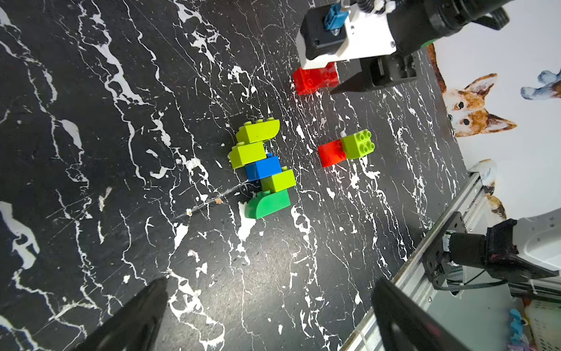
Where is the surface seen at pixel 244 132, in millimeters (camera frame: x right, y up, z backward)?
(-41, 45, -236)

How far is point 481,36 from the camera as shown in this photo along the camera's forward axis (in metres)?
0.543

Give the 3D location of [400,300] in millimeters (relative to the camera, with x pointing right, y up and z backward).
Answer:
(46, -45, -85)

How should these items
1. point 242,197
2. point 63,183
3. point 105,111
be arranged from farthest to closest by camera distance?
point 242,197, point 105,111, point 63,183

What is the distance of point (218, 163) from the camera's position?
0.242 meters

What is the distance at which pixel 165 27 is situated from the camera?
22.7 centimetres

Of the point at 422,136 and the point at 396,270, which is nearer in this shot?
the point at 396,270

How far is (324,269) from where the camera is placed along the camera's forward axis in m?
0.307

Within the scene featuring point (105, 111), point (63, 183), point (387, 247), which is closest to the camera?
point (63, 183)

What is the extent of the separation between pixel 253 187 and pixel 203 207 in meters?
0.064

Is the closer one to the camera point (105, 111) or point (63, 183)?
point (63, 183)

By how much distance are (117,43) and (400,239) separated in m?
0.496

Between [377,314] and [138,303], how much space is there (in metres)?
0.100

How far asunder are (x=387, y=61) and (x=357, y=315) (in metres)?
0.326

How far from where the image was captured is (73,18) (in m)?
0.185

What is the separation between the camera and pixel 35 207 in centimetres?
16.1

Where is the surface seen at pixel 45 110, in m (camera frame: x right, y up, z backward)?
(-0.198, 0.052, -0.169)

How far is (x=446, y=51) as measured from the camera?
1.961 ft

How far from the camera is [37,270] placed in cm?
15.8

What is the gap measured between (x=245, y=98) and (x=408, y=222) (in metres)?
0.381

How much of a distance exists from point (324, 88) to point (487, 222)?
62.9 centimetres

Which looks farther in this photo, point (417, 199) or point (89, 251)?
point (417, 199)

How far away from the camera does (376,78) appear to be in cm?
22.5
